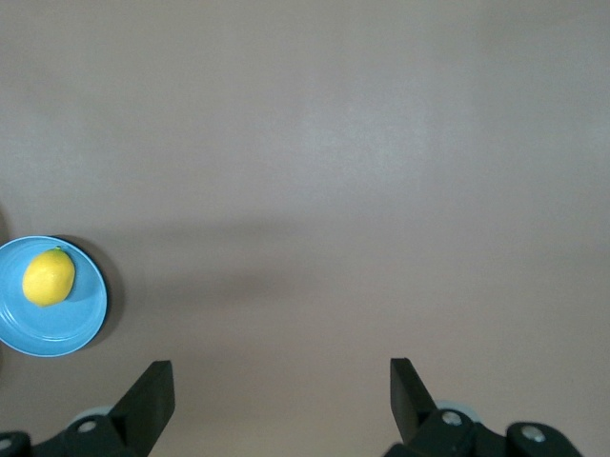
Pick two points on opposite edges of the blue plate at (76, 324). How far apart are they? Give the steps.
Real span ≈ 19.5 cm
Edges: (54, 237), (54, 356)
Apparent span = 356 − 237 = 119 px
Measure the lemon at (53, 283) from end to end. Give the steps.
Real span ≈ 7.2 cm
Edges: (31, 261), (67, 297)
Apparent span = √((67 − 31)² + (297 − 261)²) = 51 px
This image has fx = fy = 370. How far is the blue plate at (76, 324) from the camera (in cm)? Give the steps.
Depth = focal length × real span ÷ apparent span = 370 × 19.5 ÷ 119 = 60.6 cm
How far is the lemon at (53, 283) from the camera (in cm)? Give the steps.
Depth = focal length × real span ÷ apparent span = 370 × 7.2 ÷ 51 = 52.2 cm
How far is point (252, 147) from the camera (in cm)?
58.0
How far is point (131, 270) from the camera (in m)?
0.601
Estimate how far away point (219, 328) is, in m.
0.617
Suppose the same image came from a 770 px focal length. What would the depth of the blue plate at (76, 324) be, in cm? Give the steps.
Depth = focal length × real span ÷ apparent span = 770 × 19.5 ÷ 119 = 126.2 cm
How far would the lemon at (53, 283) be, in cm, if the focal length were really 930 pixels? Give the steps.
Depth = focal length × real span ÷ apparent span = 930 × 7.2 ÷ 51 = 131.3 cm
